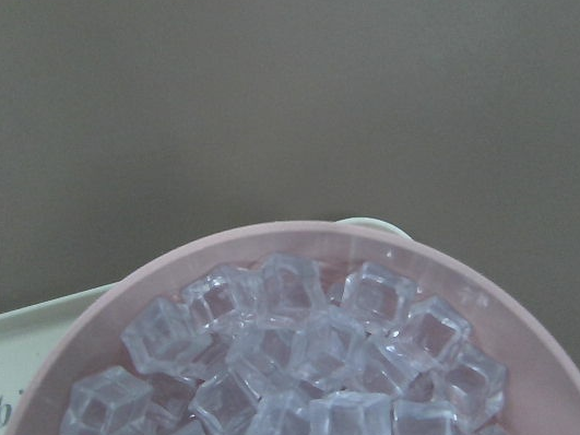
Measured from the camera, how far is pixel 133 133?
28.0cm

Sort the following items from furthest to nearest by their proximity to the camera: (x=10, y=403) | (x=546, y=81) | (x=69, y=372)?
(x=546, y=81)
(x=10, y=403)
(x=69, y=372)

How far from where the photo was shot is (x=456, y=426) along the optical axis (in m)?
0.192

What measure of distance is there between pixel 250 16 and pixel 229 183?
9.7 cm

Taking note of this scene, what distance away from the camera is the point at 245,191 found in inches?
10.80

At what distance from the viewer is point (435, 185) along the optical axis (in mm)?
273

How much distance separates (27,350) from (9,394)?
0.075ft

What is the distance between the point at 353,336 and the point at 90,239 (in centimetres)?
15.6

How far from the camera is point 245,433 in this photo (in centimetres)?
19.5

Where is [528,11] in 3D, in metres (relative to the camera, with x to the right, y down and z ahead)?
(0.136, -0.117, 0.288)

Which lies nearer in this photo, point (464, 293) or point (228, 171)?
point (464, 293)

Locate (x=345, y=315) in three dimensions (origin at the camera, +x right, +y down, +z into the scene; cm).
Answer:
(2.1, 3.7, 19.4)

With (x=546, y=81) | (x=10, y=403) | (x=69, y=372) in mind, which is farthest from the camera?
(x=546, y=81)

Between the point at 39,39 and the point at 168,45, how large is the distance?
7.4cm

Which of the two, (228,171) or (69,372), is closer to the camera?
(69,372)

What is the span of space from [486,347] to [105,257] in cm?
19.1

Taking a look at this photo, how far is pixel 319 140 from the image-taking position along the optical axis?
27.7 cm

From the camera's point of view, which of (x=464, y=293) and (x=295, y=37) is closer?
(x=464, y=293)

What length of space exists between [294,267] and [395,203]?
0.101 metres

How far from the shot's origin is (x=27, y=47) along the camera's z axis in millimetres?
288

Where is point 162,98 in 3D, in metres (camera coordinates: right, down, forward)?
(-0.071, -0.066, 0.282)

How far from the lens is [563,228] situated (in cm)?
26.8

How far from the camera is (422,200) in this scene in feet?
0.897
